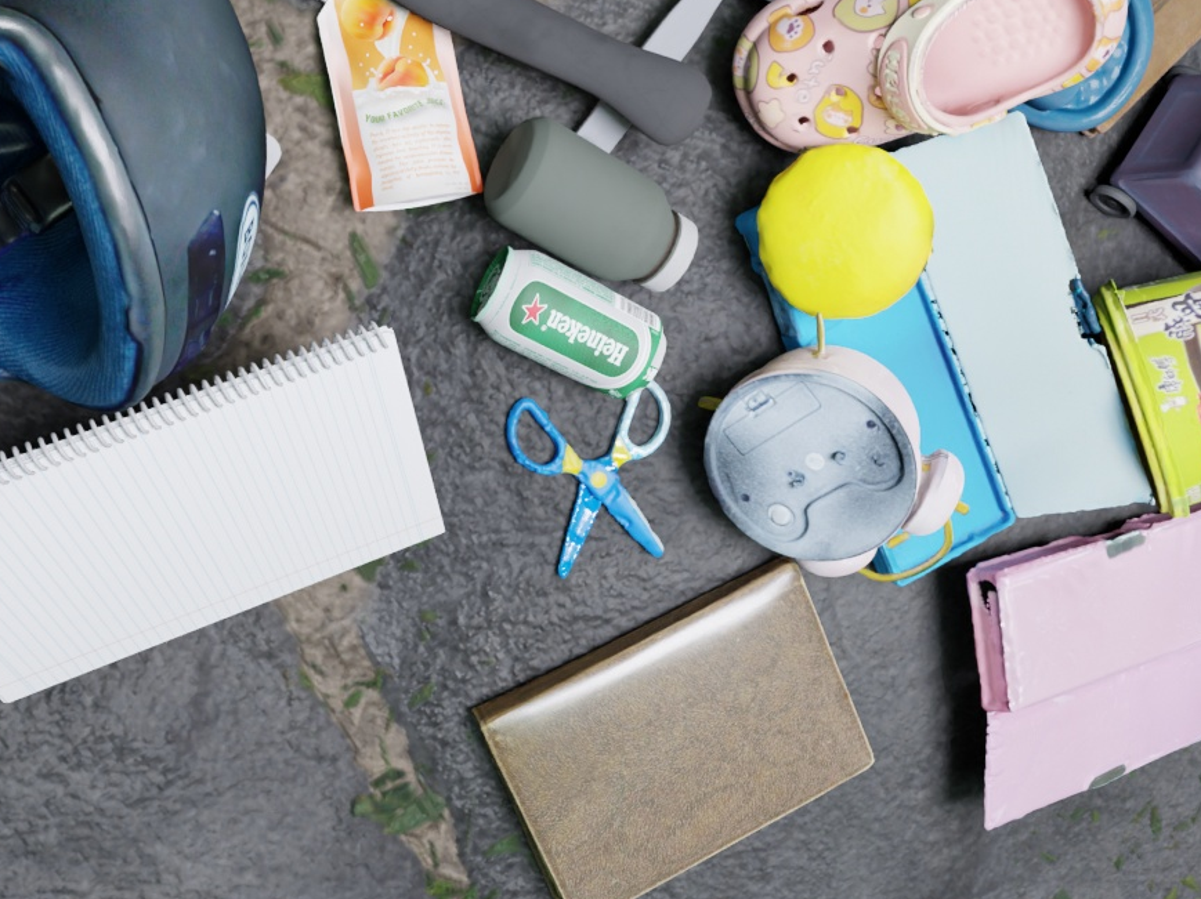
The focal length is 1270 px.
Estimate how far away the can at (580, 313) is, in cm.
68.5
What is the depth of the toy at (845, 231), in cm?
67.2
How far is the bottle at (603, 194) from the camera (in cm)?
66.6
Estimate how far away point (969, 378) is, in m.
0.706
